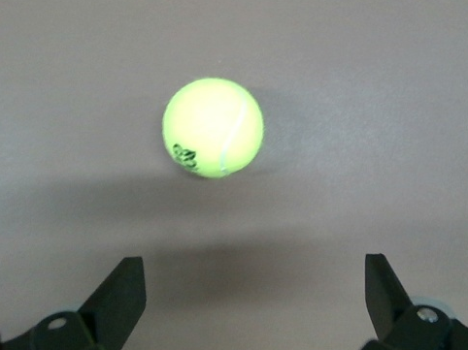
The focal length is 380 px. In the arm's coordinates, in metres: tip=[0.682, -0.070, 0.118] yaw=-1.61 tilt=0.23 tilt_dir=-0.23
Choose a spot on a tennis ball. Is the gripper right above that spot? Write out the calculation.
Tennis ball: pixel (212, 118)
Going straight down, the gripper lands at: (257, 224)
Offset right in the image ≈ -0.027 m
Offset up in the image ≈ 0.073 m
Image right, in the arm's axes = (cos(yaw), sin(yaw)) = (cos(-1.61), sin(-1.61)) = (-0.039, -0.999)
Image up, in the arm's axes = (-sin(yaw), cos(yaw)) = (0.999, -0.039)
Move = offset right × image right + offset up × image up = -0.027 × (-0.039, -0.999) + 0.073 × (0.999, -0.039) = (0.074, 0.024) m
Target = tip + move = (0.682, -0.070) + (0.074, 0.024) = (0.756, -0.046) m
Length of the move = √(0.074² + 0.024²) = 0.078 m
Lined up (within 0.02 m)? 0.078 ≥ 0.02, so no
